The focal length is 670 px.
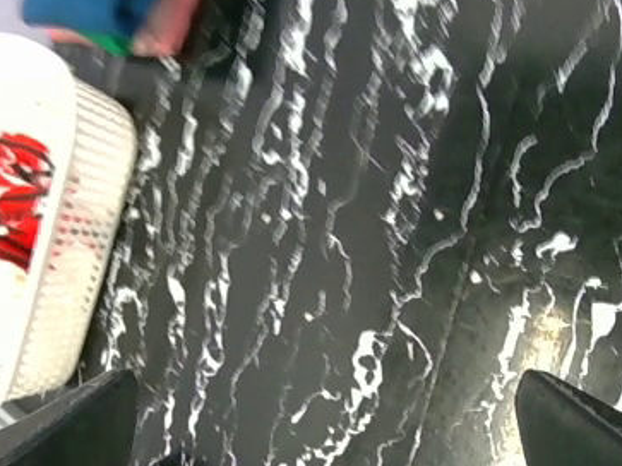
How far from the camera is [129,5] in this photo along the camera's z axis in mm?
567

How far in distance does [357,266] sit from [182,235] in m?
0.198

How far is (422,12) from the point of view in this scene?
1.518 feet

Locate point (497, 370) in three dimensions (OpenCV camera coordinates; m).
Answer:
(0.111, 0.082, 0.390)

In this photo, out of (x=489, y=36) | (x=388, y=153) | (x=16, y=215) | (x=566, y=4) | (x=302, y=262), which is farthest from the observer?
(x=16, y=215)

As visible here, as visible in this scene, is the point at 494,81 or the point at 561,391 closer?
the point at 561,391

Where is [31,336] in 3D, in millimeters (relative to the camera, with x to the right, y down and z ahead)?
(-256, 95, 614)

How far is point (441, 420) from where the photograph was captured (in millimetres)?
409

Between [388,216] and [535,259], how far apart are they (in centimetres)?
11.0

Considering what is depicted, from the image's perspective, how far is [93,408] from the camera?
123mm

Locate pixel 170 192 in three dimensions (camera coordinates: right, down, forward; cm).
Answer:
(-12.7, -3.5, 62.0)

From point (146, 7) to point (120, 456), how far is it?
0.505 m

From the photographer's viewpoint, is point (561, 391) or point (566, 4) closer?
point (561, 391)

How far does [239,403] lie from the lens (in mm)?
528

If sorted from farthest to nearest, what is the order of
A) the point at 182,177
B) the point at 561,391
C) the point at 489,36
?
1. the point at 182,177
2. the point at 489,36
3. the point at 561,391

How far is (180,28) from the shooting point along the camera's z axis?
62.5 centimetres

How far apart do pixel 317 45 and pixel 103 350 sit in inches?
14.17

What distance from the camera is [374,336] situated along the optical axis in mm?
452

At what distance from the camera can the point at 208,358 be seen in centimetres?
55.8

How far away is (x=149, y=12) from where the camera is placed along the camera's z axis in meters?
0.582

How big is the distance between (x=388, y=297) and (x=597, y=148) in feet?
0.524

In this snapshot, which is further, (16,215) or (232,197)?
(16,215)
